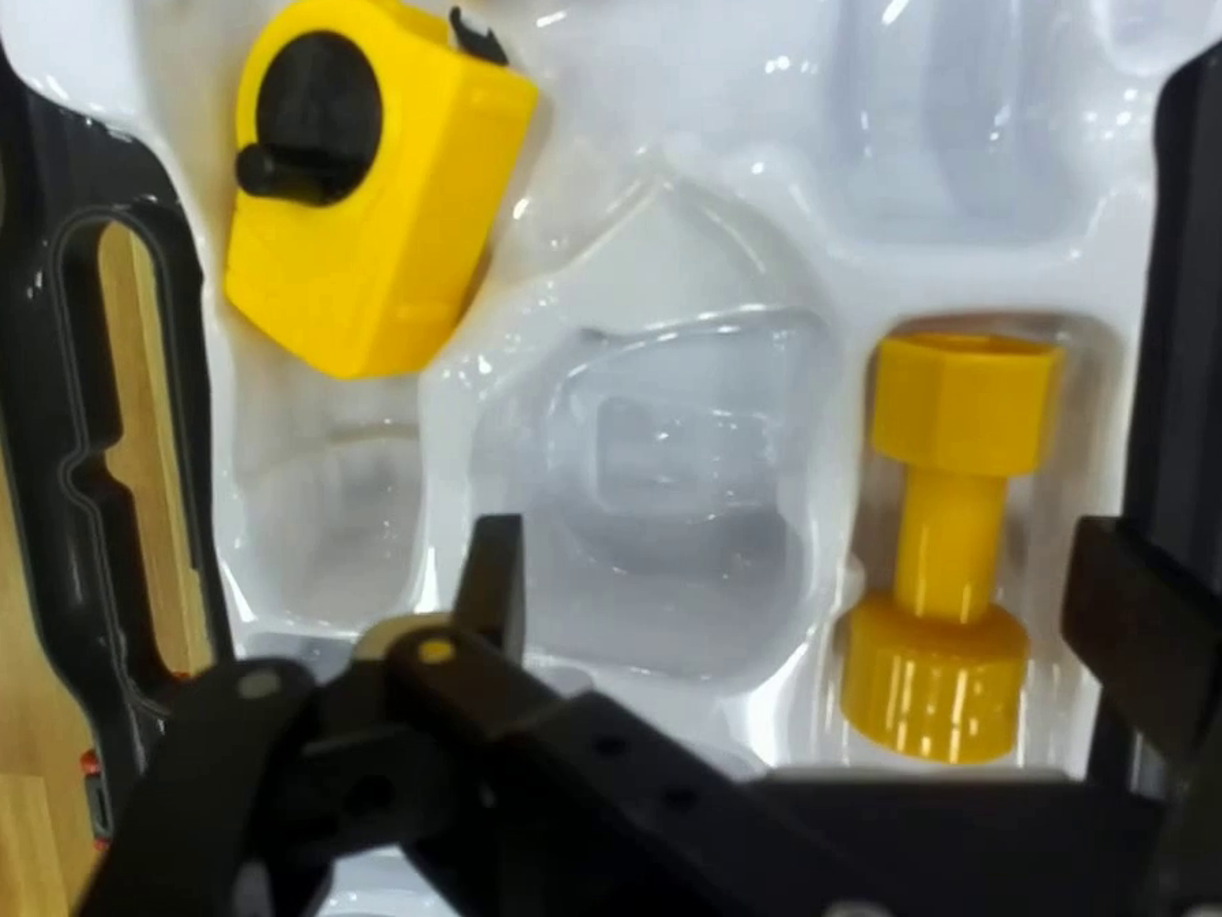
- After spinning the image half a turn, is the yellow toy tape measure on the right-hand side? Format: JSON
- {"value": "yes"}
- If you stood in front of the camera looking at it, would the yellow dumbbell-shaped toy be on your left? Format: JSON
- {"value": "yes"}
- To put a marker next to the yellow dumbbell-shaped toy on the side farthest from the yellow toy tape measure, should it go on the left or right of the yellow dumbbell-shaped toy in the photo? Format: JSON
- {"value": "right"}
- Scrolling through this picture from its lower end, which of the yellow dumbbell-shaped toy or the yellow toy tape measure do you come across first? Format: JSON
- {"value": "the yellow dumbbell-shaped toy"}
